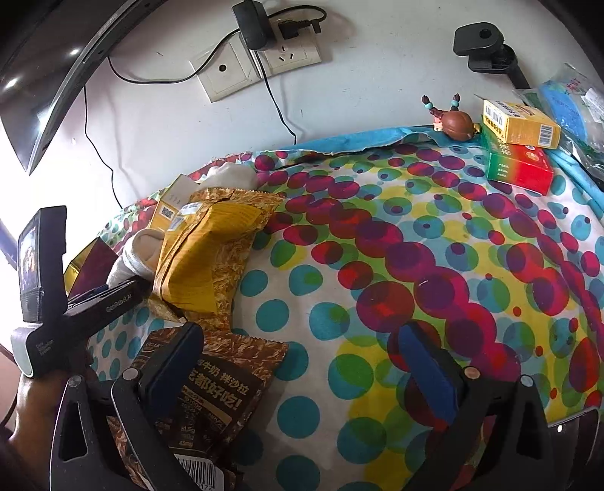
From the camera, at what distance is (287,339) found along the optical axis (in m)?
0.133

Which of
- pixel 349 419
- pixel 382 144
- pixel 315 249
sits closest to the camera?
pixel 349 419

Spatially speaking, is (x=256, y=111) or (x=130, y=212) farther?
(x=130, y=212)

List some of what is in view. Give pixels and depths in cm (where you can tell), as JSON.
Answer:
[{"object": "brown snack packet", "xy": [211, 385], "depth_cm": 9.5}, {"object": "little brown figurine", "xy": [455, 123], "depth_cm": 19.5}, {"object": "small yellow box", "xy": [519, 123]}]

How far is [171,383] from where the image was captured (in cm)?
6.9

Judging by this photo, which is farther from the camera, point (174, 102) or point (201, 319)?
point (174, 102)

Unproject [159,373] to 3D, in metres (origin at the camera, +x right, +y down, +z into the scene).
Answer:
(-0.051, 0.042, 0.064)

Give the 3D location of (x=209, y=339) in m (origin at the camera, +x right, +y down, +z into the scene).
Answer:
(-0.054, 0.048, 0.123)

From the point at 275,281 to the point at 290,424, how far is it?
9.8cm

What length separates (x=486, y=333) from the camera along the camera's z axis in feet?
0.301

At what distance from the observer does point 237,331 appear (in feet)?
0.490

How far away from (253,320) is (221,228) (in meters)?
0.067

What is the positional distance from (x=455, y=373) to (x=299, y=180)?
23.1cm

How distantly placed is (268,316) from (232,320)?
29 millimetres

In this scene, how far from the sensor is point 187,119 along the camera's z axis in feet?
0.950

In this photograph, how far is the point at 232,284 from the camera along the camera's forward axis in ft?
0.545

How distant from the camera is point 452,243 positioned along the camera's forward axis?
0.446ft

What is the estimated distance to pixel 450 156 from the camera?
198mm
